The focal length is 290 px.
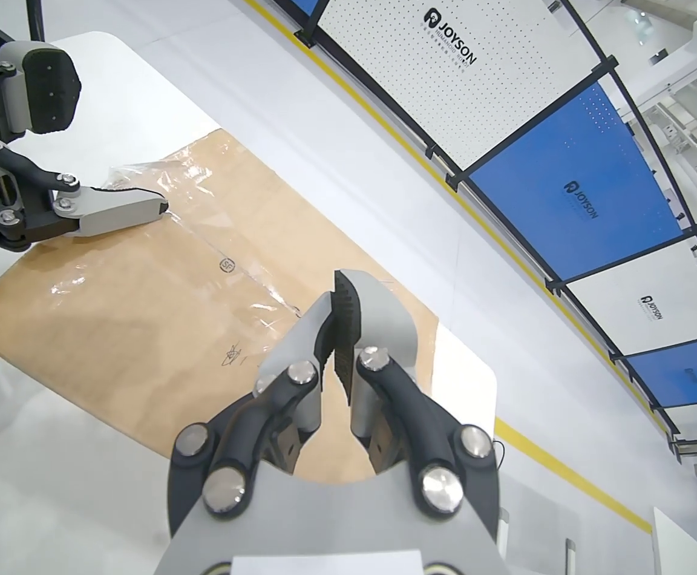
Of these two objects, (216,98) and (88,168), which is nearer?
(88,168)

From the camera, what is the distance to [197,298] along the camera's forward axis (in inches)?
8.02

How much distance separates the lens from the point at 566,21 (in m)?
1.475

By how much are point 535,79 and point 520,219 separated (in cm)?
112.1

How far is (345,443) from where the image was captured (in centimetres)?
23.6

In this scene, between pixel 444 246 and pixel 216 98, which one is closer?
pixel 216 98

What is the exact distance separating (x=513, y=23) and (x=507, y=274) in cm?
167.4

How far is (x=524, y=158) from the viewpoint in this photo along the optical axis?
7.053ft

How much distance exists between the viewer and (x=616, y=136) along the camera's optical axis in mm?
1837

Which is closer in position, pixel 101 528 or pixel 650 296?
pixel 101 528

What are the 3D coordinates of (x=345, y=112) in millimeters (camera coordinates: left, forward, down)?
(38, 1844, -1111)

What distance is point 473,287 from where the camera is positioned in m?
1.974

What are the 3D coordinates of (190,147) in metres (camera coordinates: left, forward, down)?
(0.137, 0.243, -0.117)

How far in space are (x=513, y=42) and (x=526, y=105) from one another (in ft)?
1.321

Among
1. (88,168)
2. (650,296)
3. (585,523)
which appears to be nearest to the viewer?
(88,168)

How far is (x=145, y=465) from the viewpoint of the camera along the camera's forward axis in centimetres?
28.4

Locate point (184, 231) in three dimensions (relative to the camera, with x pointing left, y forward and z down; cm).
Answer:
(12.4, 21.4, -3.9)

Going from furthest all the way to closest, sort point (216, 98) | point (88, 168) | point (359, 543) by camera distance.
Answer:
1. point (216, 98)
2. point (88, 168)
3. point (359, 543)

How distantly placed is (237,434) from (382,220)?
65.03 inches

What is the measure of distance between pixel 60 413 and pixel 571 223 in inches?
121.33

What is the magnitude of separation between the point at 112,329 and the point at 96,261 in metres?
0.045

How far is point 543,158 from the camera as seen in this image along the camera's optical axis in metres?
2.104

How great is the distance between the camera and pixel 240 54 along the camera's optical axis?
1.477 meters
